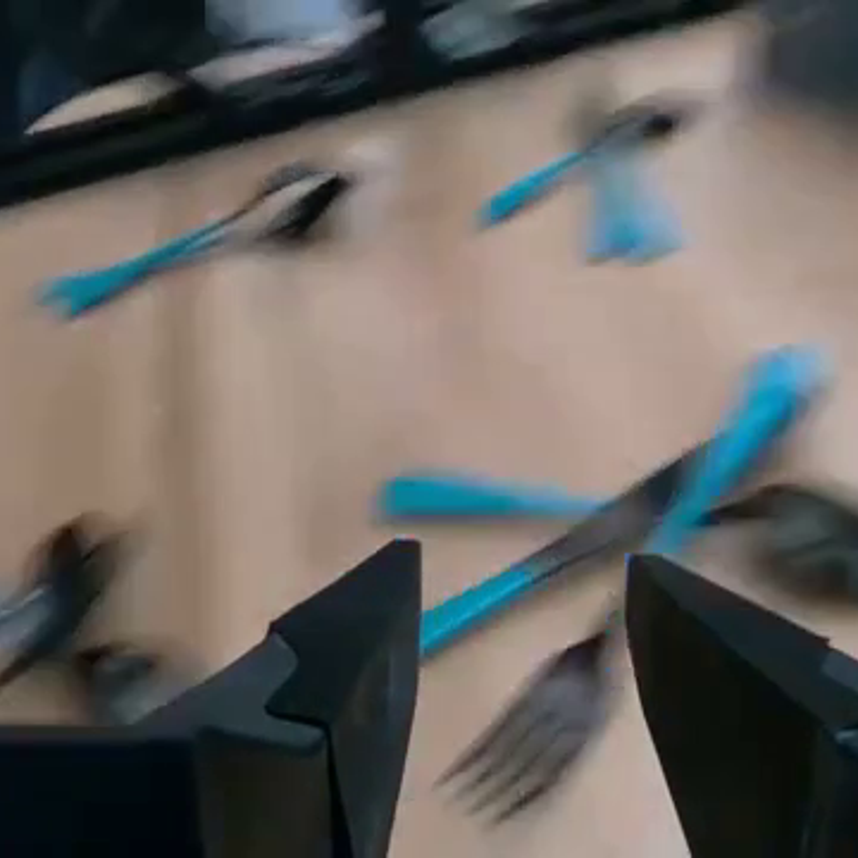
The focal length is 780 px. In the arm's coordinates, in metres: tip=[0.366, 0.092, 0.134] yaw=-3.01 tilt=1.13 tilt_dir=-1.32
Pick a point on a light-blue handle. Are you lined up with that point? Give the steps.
Light-blue handle: at (75, 294)
Where the gripper would land if lowered straight down: (619, 852)
Offset right in the image ≈ -0.265 m
Offset up in the image ≈ 0.297 m
Image right, in the arm's axes = (cos(yaw), sin(yaw)) = (cos(-3.01), sin(-3.01)) = (-0.991, -0.131)
Image up, in the arm's axes = (-sin(yaw), cos(yaw)) = (0.131, -0.991)
Move = offset right × image right + offset up × image up = -0.265 × (-0.991, -0.131) + 0.297 × (0.131, -0.991) = (0.302, -0.260) m
Target = tip + move = (0.366, 0.092) + (0.302, -0.260) = (0.668, -0.168) m
Distance to move = √(0.302² + (-0.260)²) = 0.399 m
Lined up (within 0.02 m)? 0.399 ≥ 0.02, so no
